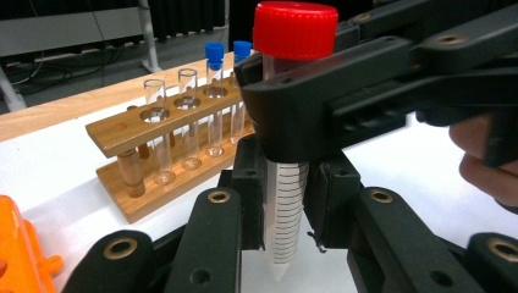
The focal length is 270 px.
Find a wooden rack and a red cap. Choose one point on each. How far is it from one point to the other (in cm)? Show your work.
Wooden rack: at (119, 132), depth ≈ 18.7 cm
Red cap: at (293, 25), depth ≈ 5.6 cm
Difference in the image plane ≈ 10.8 cm
Depth difference = 18.7 - 5.6 = 13.1 cm
Straight-line distance = √(difference in the image plane² + depth difference²) = √(10.8² + 13.1²) = 17.0 cm
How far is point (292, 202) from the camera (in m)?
0.089
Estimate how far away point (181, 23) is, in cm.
226.7
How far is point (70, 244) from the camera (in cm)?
20.9
